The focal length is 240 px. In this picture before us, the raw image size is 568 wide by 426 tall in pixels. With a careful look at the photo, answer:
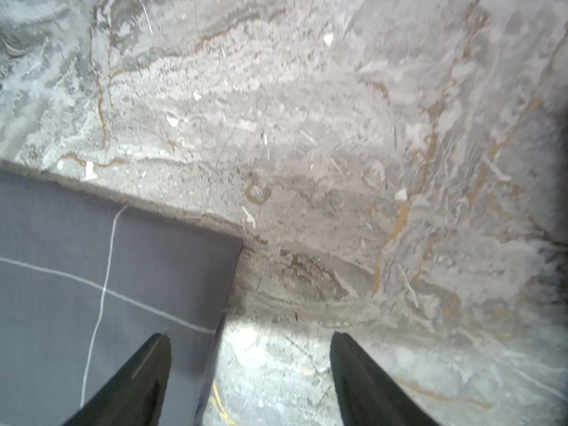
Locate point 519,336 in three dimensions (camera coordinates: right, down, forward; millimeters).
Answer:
(115, 57, 133)

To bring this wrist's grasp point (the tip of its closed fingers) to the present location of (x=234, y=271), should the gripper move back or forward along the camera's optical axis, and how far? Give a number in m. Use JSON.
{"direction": "forward", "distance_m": 0.034}

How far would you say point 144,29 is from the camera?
0.133 meters

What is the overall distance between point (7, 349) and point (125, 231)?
9.5cm

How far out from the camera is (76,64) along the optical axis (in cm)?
13.4

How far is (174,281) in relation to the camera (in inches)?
4.97

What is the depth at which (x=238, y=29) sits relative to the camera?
5.23 inches

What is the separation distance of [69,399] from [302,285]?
14.6 cm

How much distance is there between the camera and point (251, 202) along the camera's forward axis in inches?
5.26

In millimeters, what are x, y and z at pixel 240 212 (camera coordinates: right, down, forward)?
(-25, 0, 134)

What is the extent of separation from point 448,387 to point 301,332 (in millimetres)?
78

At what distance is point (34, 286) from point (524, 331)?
0.857 ft

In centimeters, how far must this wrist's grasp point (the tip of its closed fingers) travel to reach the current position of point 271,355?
4.6

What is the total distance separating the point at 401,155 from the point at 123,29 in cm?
17.5

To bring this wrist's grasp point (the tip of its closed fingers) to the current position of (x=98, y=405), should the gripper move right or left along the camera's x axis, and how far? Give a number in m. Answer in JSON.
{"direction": "left", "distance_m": 0.038}

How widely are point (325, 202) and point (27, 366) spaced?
19.1 cm

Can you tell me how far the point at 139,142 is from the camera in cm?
13.4

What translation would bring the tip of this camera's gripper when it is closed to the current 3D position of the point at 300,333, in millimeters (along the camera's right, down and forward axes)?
(19, 12, 38)

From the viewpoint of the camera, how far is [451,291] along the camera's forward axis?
5.24 inches

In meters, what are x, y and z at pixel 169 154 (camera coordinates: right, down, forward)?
(-0.068, -0.032, 0.134)

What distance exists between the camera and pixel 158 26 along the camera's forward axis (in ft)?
0.437

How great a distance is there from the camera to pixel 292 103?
0.437ft
